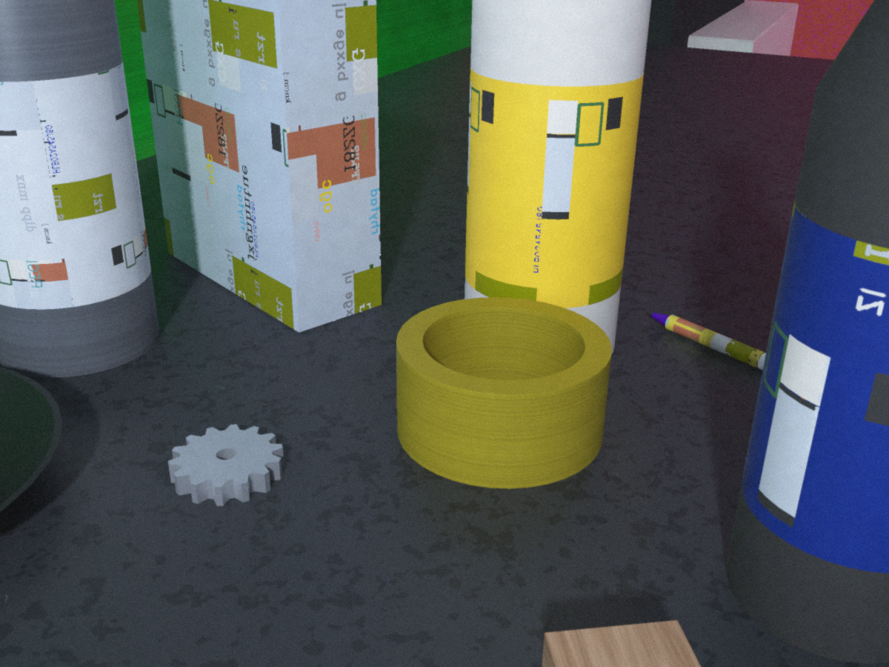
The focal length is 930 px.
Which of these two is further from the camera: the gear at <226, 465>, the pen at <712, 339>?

Looks like the pen.

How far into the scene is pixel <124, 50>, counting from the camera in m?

The depth is 0.916 meters.

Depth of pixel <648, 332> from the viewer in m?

It's 0.555 meters away.

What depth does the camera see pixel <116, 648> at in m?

0.324 meters.

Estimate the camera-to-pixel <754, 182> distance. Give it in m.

Depth: 0.833 meters.

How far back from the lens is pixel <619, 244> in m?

The camera is 0.493 meters from pixel <619, 244>.

